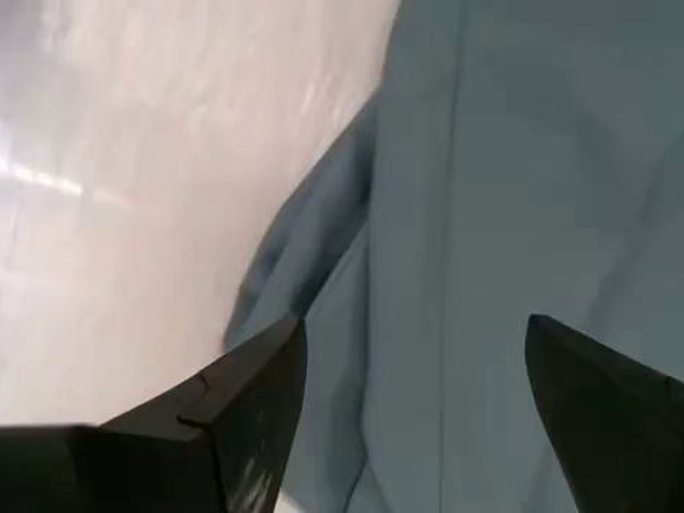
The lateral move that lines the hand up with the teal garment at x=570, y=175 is eight centimetres to the right.
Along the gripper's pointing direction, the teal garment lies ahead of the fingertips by twelve centimetres.
